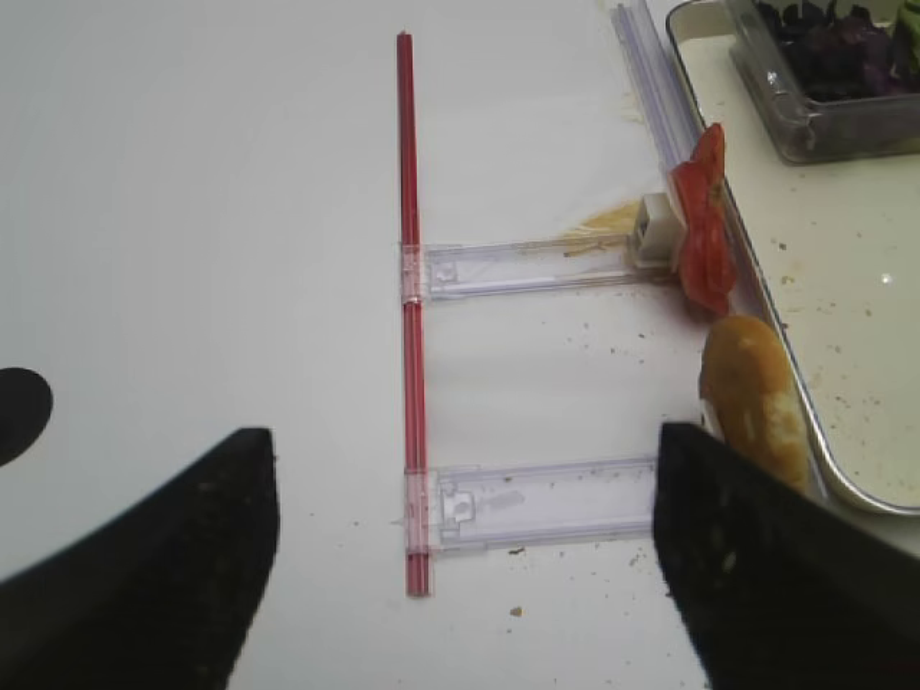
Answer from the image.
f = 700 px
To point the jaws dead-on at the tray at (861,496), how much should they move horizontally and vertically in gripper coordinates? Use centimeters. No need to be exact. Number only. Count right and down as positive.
17, 11
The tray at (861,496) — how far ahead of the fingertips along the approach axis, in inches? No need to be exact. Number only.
6
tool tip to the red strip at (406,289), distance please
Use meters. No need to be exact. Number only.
0.29
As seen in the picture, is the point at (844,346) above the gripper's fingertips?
yes
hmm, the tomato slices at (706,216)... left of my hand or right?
right
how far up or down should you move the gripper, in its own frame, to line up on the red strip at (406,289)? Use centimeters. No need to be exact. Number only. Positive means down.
6
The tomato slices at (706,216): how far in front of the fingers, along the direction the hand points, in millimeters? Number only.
239
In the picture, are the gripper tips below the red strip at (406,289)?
yes
